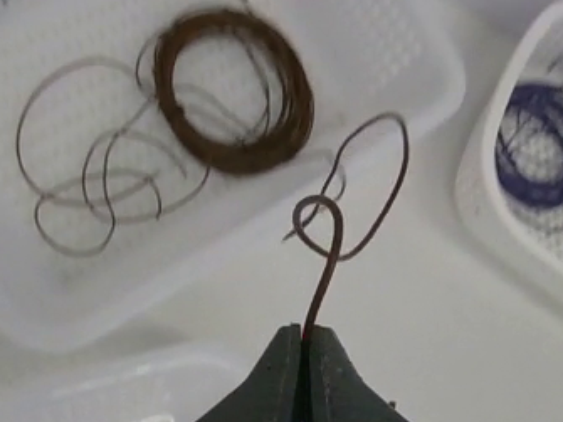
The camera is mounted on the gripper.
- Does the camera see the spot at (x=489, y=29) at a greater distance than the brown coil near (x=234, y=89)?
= Yes.
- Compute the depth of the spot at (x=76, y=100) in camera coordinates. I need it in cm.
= 48.5
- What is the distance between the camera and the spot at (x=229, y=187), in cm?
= 50.0
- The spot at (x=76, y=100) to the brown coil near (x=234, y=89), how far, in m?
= 0.117
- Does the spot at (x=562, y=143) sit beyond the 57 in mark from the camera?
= No.
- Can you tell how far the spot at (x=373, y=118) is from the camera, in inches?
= 20.6
